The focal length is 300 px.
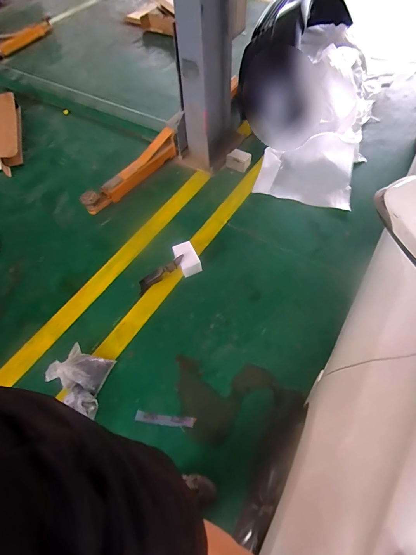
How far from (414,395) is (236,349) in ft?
3.30

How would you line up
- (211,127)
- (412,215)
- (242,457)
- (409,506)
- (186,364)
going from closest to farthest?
(409,506), (412,215), (242,457), (186,364), (211,127)

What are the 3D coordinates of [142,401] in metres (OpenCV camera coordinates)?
(-0.308, 0.584, 1.432)

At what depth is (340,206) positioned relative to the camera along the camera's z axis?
1.92m

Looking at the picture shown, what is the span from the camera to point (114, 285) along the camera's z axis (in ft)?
5.50

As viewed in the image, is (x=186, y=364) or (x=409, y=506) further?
(x=186, y=364)

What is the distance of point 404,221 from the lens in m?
0.60

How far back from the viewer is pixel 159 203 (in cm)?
209.3

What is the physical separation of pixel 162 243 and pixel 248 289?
604 millimetres

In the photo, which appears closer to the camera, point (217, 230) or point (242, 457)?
point (242, 457)

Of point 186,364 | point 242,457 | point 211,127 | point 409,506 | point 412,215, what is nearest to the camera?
point 409,506

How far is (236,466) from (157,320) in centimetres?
76.1

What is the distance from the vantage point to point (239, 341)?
5.032ft

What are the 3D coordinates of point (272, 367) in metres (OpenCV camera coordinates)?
(0.312, 0.435, 1.465)

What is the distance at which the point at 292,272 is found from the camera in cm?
164.4

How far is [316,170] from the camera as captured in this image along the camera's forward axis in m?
2.01

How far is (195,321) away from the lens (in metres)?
1.60

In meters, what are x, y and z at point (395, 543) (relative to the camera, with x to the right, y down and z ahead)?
(0.271, 0.386, 0.440)

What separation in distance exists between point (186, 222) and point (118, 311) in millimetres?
730

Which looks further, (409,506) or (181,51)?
(181,51)

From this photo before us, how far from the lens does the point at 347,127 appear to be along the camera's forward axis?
211.7cm

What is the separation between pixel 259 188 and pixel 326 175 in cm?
45.0

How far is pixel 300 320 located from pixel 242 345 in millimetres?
314
